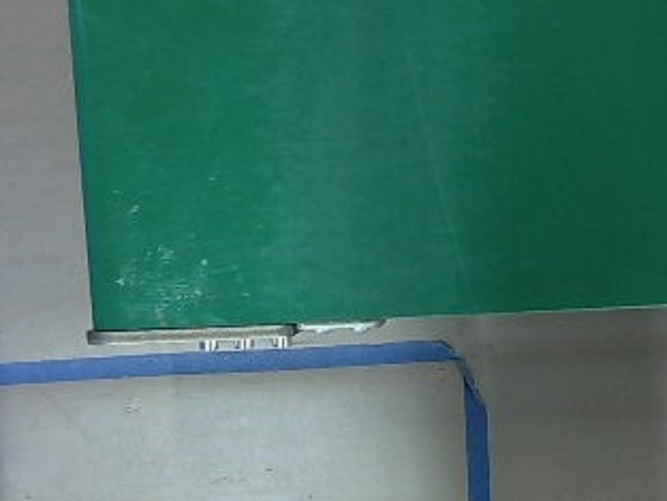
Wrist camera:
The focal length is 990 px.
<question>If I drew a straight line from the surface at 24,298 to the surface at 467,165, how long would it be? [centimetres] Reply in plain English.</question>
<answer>Close to 21.6 cm.</answer>
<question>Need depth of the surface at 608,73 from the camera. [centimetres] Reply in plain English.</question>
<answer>The surface at 608,73 sits about 37.1 cm away.</answer>
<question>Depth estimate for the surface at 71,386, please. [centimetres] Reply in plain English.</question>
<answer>I'd say 46.2 cm.</answer>
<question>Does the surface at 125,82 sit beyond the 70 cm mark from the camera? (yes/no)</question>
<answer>No</answer>
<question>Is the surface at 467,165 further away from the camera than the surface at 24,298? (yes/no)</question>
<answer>No</answer>
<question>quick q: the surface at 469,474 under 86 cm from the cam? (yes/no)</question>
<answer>Yes</answer>
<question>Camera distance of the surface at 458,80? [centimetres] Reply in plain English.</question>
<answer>Looks like 37.7 cm.</answer>
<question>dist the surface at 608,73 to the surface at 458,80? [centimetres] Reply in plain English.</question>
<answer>I'd say 5.6 cm.</answer>
